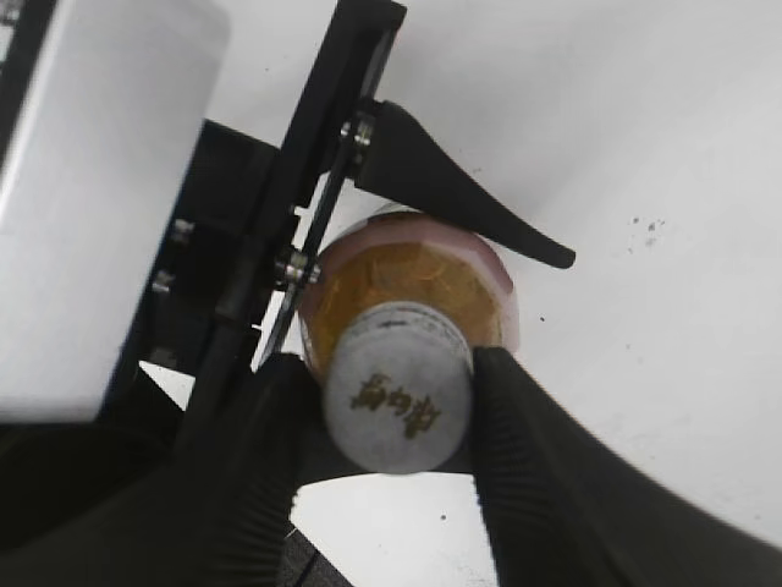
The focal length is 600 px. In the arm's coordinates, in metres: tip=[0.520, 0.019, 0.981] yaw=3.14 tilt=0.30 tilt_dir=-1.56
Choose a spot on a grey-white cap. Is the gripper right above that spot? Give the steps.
Grey-white cap: pixel (397, 391)
Going straight down, the gripper lands at: (388, 396)
Gap right in the image ≈ 0.001 m
Gap up in the image ≈ 0.005 m
Image right, in the arm's axes = (cos(yaw), sin(yaw)) = (cos(3.14), sin(3.14)) = (-1.000, 0.002)
Image up, in the arm's axes = (-sin(yaw), cos(yaw)) = (-0.002, -1.000)
Move = gap right × image right + gap up × image up = 0.001 × (-1.000, 0.002) + 0.005 × (-0.002, -1.000) = (-0.001, -0.005) m
Target = tip + move = (0.520, 0.019) + (-0.001, -0.005) = (0.519, 0.014) m
Length of the move = √((-0.001)² + (-0.005)²) = 0.005 m
Lined up (within 0.02 m)? 0.005 < 0.02, so yes
